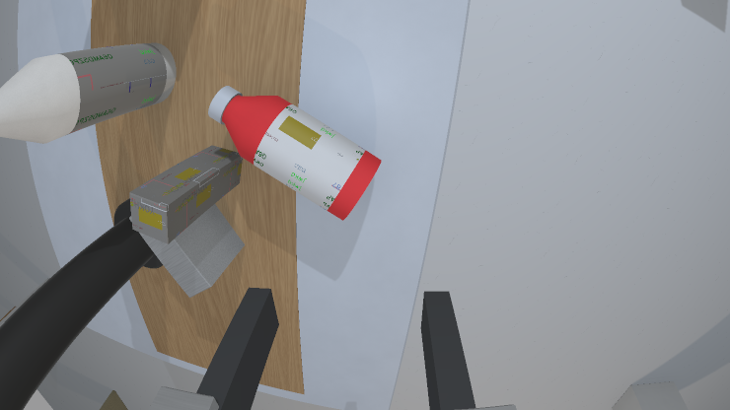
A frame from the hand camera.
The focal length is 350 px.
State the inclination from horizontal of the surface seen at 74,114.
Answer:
90 deg
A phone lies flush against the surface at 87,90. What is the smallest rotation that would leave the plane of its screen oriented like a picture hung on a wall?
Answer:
0 deg
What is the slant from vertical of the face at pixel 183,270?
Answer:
90 deg
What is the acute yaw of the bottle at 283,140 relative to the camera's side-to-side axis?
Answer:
32 deg
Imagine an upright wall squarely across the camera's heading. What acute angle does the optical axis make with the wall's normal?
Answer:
65 deg
